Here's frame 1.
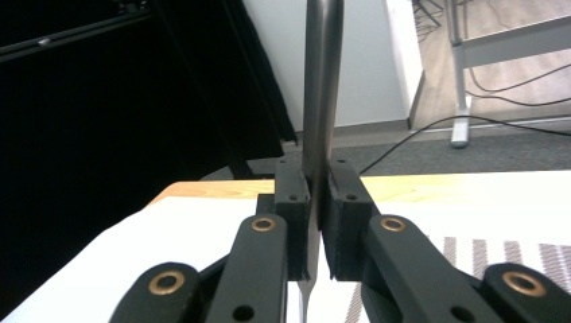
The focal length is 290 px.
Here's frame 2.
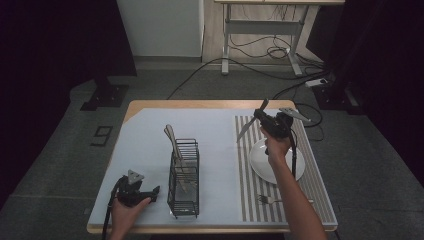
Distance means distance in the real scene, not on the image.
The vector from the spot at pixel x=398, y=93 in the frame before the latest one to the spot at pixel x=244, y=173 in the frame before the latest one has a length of 1.0 meters.
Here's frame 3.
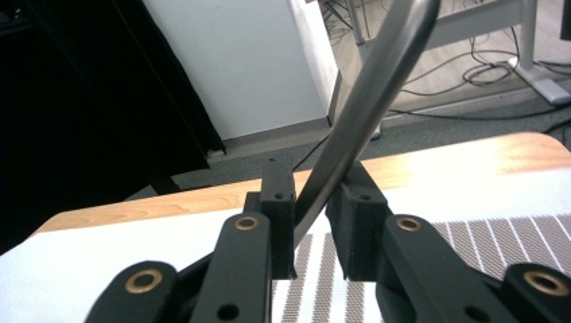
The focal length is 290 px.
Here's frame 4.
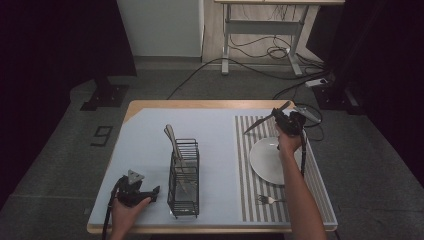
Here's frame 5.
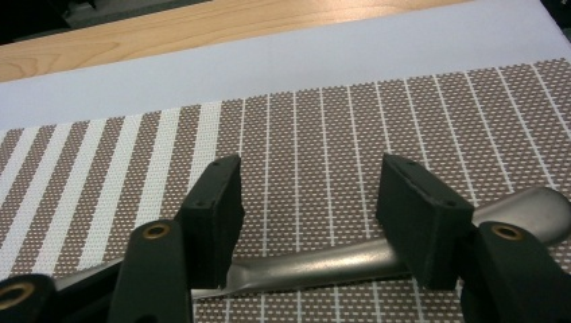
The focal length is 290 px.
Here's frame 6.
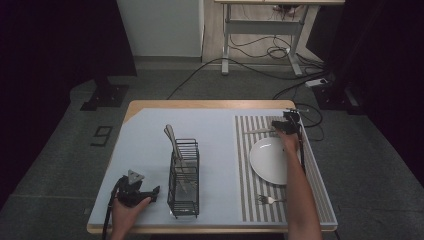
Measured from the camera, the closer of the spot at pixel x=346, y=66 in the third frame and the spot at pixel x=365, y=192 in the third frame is the spot at pixel x=365, y=192 in the third frame.
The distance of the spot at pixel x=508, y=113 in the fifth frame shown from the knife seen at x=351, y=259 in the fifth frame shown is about 0.1 meters.
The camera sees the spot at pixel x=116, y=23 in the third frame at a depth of 1.2 meters.
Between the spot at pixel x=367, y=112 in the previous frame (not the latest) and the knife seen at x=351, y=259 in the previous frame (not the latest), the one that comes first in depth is the knife seen at x=351, y=259 in the previous frame (not the latest).
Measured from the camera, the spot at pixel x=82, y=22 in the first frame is 1.2 meters away.
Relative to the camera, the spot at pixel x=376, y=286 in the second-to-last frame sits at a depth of 0.1 meters.
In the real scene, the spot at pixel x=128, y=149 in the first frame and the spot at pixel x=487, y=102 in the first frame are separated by 1.9 meters, point to point.
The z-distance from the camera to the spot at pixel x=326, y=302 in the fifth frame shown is 0.1 meters.
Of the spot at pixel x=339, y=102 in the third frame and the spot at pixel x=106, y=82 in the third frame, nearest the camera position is the spot at pixel x=106, y=82 in the third frame.
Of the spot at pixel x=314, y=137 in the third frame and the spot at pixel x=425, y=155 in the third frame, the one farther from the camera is the spot at pixel x=314, y=137 in the third frame.
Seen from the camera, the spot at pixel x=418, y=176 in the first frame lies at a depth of 0.4 meters.
